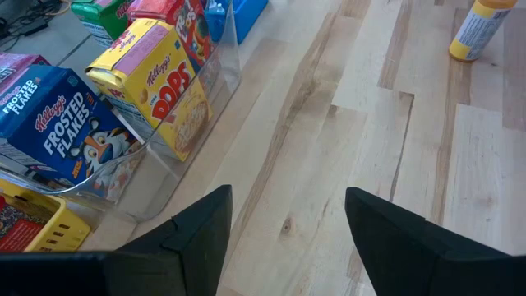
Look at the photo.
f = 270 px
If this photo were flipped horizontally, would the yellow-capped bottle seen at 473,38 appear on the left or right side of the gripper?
Left
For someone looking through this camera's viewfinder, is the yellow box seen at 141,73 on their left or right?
Left
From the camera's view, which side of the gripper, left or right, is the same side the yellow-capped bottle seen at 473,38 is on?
Right
